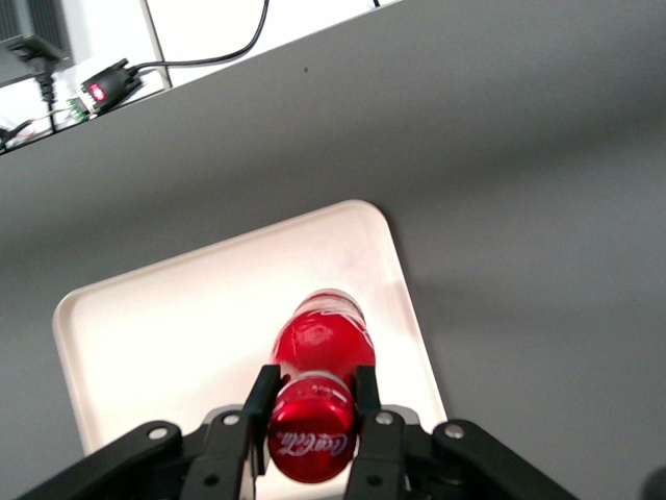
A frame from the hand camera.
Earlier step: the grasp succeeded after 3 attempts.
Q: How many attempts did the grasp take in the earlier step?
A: 3 attempts
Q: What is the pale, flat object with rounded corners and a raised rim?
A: It is a tray.
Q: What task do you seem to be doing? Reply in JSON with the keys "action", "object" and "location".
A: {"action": "picking up or placing", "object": "red Coca-Cola bottle", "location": "pale tray"}
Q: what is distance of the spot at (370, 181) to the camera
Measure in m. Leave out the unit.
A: 0.387
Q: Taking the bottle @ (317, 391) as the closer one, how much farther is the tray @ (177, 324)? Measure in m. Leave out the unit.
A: 0.292
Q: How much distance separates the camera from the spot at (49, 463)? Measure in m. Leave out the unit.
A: 0.424
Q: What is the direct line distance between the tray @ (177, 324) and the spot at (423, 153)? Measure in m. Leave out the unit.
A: 0.298
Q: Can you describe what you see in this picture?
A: Your black gripper is around a red Coca-Cola bottle over a pale tray on a grey surface, with some cables and electronics at the top left.
